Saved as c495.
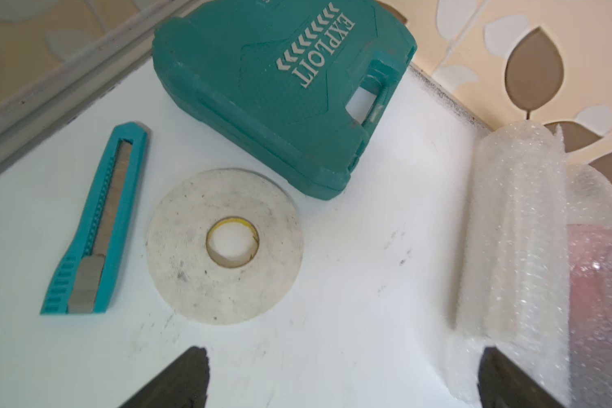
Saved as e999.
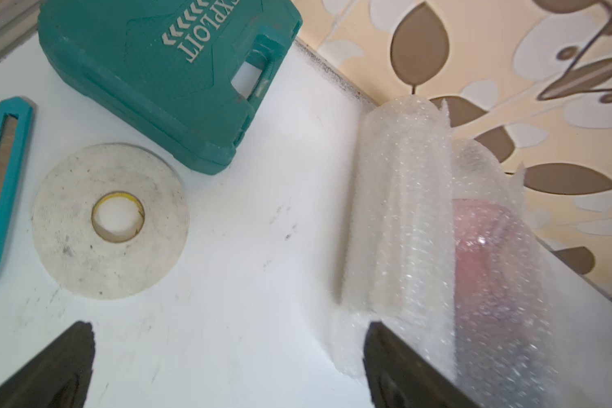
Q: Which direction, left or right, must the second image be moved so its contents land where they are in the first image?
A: right
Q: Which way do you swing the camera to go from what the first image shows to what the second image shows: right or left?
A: right
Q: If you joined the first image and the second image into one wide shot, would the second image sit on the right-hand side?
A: yes
